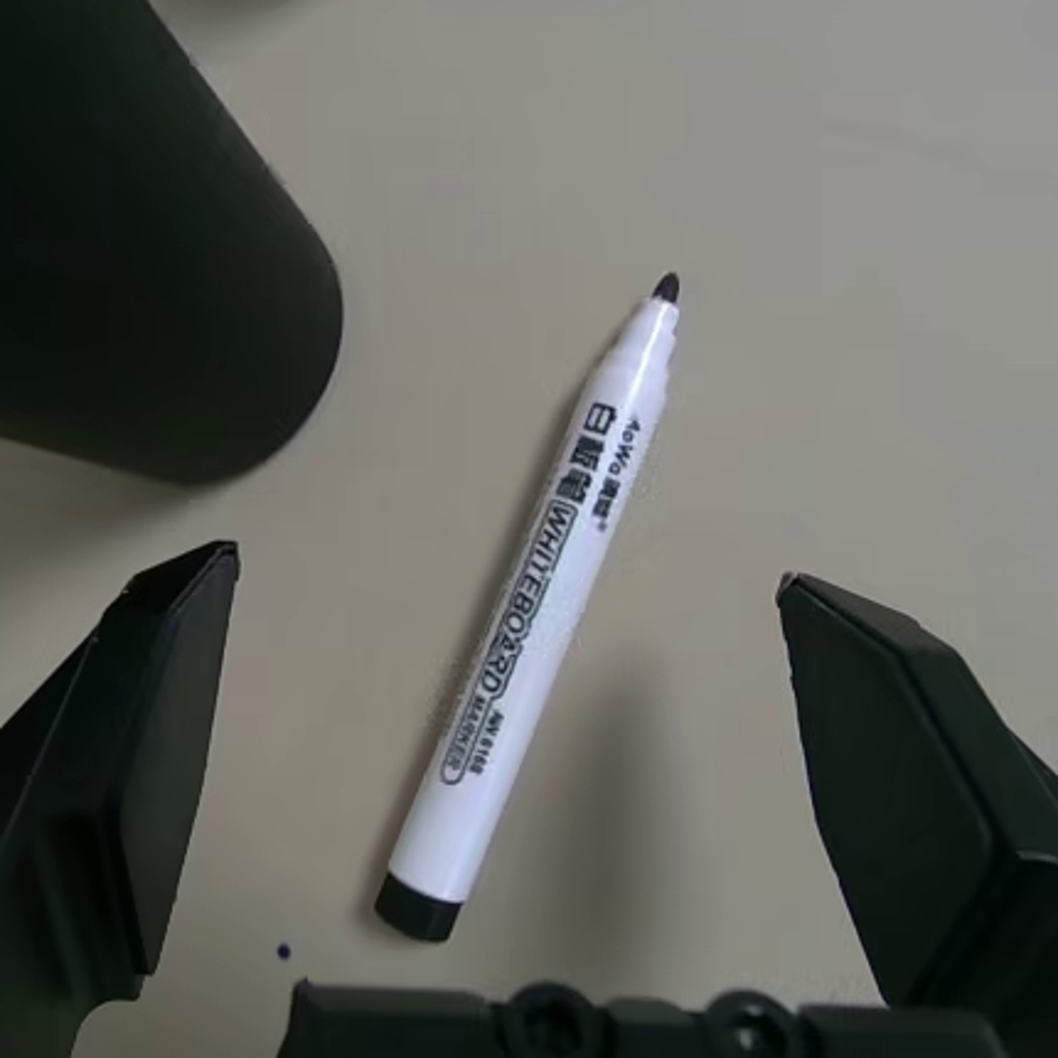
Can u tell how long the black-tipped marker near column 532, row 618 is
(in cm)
Approximately 12.0 cm.
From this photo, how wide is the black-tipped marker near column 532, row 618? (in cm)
Approximately 1.4 cm.
